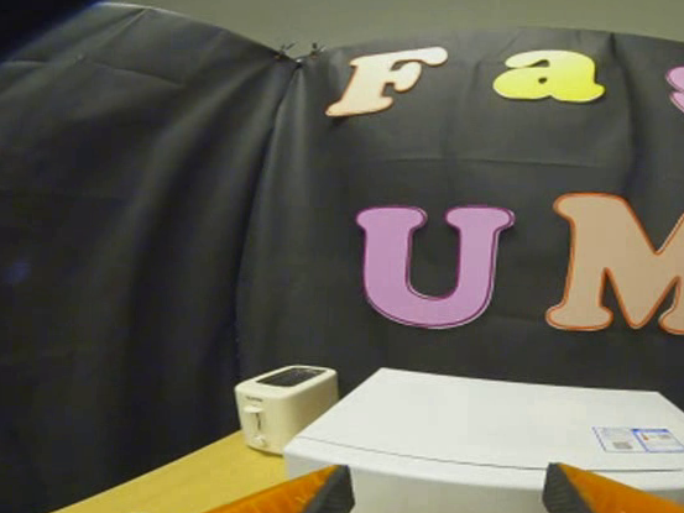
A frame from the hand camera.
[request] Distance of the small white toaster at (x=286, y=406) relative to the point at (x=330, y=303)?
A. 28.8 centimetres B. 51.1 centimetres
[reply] A
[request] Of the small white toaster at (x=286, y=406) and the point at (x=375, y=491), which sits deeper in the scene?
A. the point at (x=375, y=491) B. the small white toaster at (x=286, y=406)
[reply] B
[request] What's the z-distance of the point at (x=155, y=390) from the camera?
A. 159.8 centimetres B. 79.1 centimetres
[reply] B
